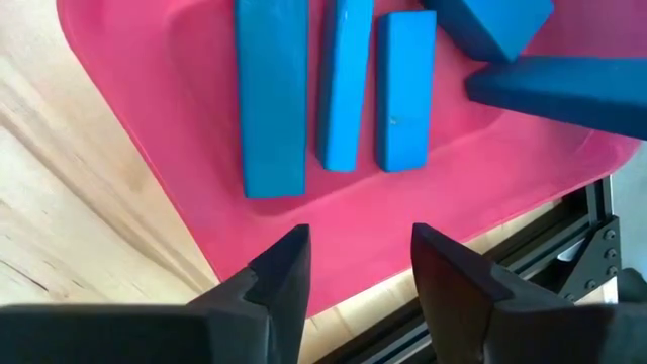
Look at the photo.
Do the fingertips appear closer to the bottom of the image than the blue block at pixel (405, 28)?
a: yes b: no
a

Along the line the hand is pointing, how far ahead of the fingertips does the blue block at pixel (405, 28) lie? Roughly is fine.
2 in

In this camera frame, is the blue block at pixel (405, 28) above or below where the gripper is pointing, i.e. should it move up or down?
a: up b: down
a

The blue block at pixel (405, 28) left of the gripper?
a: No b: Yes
a

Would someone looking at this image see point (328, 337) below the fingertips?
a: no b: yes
b

